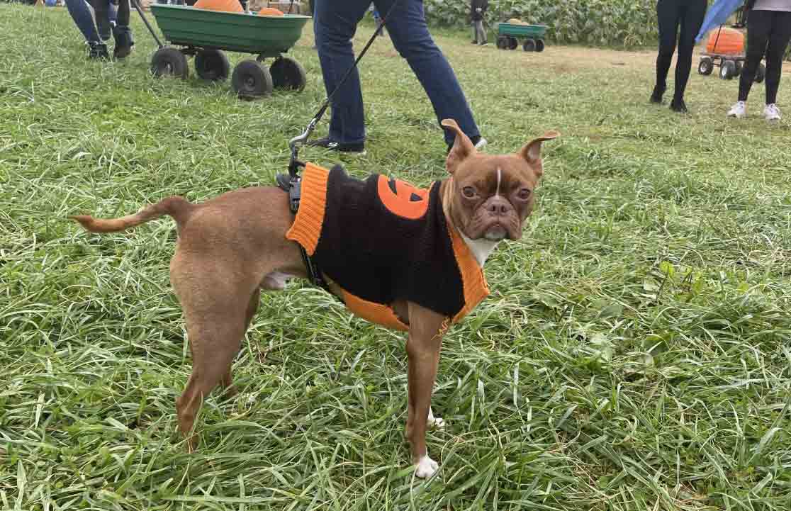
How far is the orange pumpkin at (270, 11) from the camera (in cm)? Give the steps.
Edges: (257, 12), (283, 13)
Real size ≈ 27.9 cm
Size in the image = sqrt((283 - 257)^2 + (13 - 12)^2) = 26 px
Focal length ≈ 580 px
Depth = focal length * real size / size in the image = 580 * 27.9 / 26 = 622.4 cm
